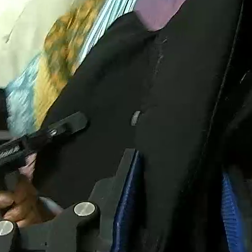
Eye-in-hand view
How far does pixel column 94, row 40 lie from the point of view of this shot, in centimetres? About 91.1 centimetres.
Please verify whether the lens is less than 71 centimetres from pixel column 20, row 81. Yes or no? No.
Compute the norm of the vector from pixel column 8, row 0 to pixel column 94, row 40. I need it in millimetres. About 589 millimetres.
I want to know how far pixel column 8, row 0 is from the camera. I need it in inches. About 44.3 inches.
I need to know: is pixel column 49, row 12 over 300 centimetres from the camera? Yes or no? No.
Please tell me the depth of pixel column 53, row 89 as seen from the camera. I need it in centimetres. About 93.5 centimetres.
